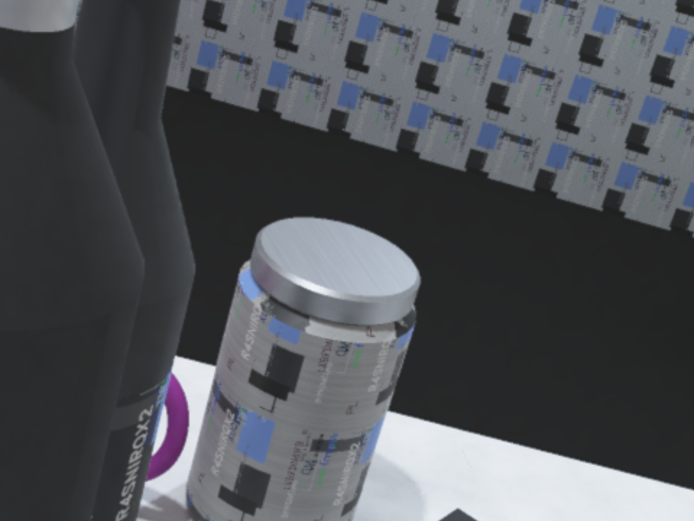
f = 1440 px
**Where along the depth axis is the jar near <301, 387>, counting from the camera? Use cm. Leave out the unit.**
61.7

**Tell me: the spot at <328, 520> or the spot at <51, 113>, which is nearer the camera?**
spot at <51, 113>

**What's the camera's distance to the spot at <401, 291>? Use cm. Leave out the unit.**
61.8

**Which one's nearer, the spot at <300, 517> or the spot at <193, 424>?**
spot at <300, 517>

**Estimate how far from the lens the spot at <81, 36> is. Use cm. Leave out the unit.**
44.3

